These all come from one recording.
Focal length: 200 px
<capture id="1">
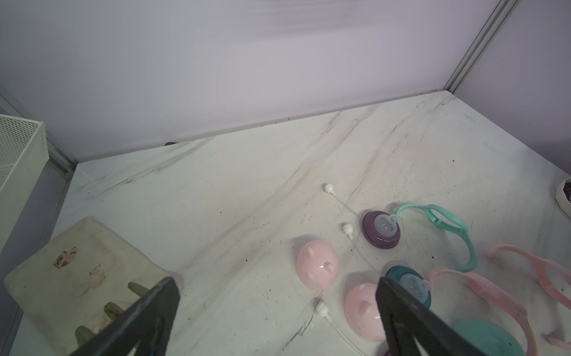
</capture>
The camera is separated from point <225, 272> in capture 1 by 33.2 centimeters.
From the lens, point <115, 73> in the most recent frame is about 39.7 centimeters away.
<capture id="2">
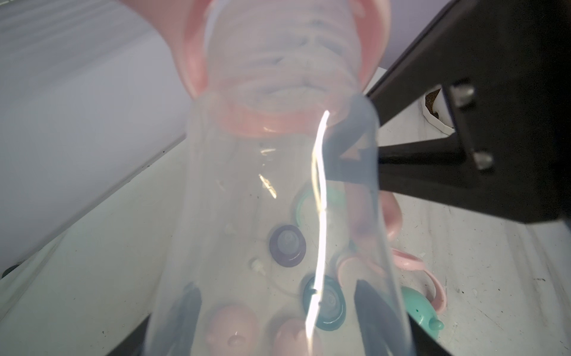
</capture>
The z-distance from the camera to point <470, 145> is 6.2 centimeters.
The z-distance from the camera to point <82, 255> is 36.6 centimeters.
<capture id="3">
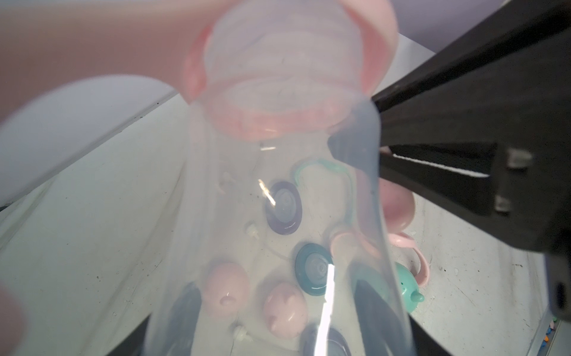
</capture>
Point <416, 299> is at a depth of 24.8 centimeters.
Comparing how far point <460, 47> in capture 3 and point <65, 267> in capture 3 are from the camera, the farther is point <65, 267> in capture 3.
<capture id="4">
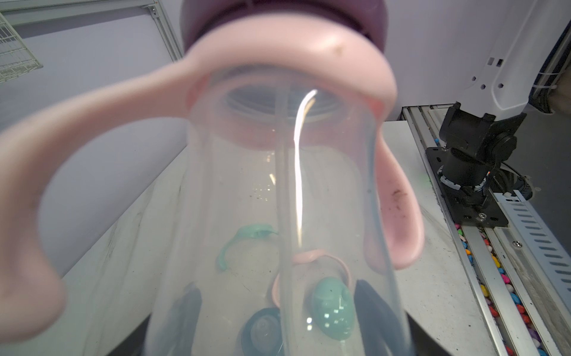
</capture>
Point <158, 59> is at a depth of 63.4 centimeters.
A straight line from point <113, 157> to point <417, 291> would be 69.9 centimeters long.
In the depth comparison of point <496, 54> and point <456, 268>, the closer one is point <496, 54>.
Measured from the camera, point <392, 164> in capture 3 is 9.5 centimeters away.
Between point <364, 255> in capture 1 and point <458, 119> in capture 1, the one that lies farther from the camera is point <458, 119> in capture 1.
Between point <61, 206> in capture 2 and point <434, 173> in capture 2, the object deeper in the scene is point <61, 206> in capture 2.
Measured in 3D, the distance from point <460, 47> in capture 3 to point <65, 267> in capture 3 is 50.6 centimeters.
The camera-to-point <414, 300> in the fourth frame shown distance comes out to 27.5 centimeters.
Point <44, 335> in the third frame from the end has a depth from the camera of 30.7 centimeters.
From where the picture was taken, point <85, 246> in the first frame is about 34.0 centimeters away.
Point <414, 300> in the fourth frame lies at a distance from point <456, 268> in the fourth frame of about 8.5 centimeters.
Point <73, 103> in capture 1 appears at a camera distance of 41.0 centimeters.
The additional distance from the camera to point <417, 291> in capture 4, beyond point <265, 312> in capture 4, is 21.0 centimeters.
